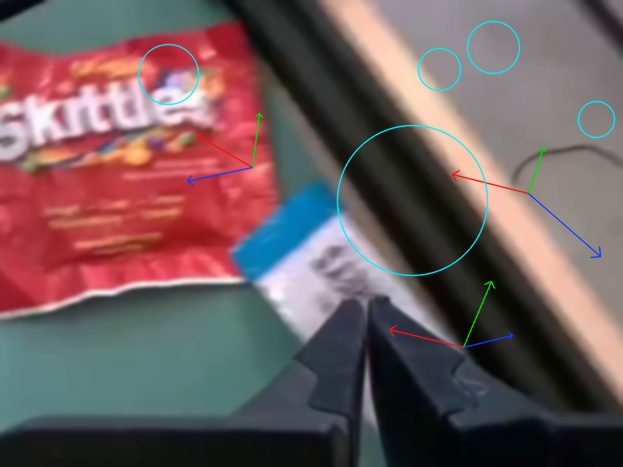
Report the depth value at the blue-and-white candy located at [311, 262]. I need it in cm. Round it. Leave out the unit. 13
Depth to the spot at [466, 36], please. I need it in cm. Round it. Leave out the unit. 87
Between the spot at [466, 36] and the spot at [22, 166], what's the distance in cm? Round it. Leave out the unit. 90
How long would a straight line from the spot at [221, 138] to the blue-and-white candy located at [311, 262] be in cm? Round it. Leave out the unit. 5
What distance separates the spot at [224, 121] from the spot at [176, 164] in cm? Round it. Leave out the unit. 2
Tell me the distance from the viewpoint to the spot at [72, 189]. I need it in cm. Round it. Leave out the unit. 12
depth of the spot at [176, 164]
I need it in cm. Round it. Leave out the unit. 13
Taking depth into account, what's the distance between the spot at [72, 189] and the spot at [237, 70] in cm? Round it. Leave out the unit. 6
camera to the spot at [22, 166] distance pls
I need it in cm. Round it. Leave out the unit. 13
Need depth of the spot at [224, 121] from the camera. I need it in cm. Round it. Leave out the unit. 14
